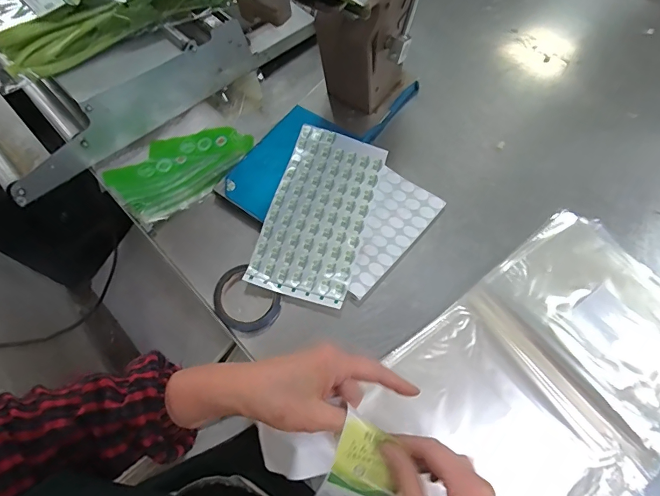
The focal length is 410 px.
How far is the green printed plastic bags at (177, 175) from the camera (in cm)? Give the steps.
Opposite edges: (128, 212), (253, 136)
Actual size ≈ 22.4 cm
Size in the image = √((253 - 128)² + (212 - 136)²) = 146 px
Depth = focal length · actual size / size in the image = 410 · 22.4 / 146 = 62.9 cm
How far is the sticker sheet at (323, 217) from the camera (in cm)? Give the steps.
Opposite edges: (346, 136), (289, 296)
Actual size ≈ 24.8 cm
Size in the image = √((346 - 289)² + (296 - 136)²) = 170 px
Depth = focal length · actual size / size in the image = 410 · 24.8 / 170 = 59.8 cm
